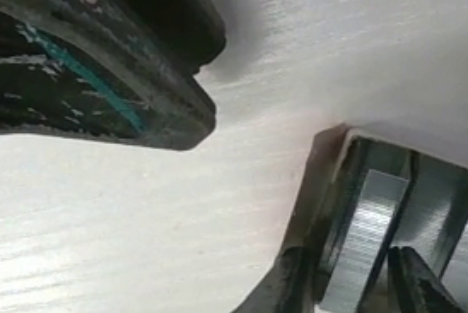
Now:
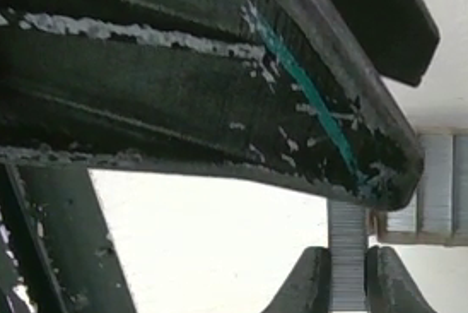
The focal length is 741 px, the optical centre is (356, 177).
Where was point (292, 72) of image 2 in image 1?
moved
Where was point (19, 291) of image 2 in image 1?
out of view
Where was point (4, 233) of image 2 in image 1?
out of view
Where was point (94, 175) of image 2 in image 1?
out of view
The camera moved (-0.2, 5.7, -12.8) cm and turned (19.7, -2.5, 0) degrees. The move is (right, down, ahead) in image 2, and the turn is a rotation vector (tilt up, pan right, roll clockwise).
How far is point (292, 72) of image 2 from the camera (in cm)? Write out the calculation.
In image 1: it moved, so can't triangulate
Depth ≈ 11.3 cm
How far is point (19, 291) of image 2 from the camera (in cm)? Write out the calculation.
In image 1: out of view, so can't triangulate
Depth ≈ 29.8 cm
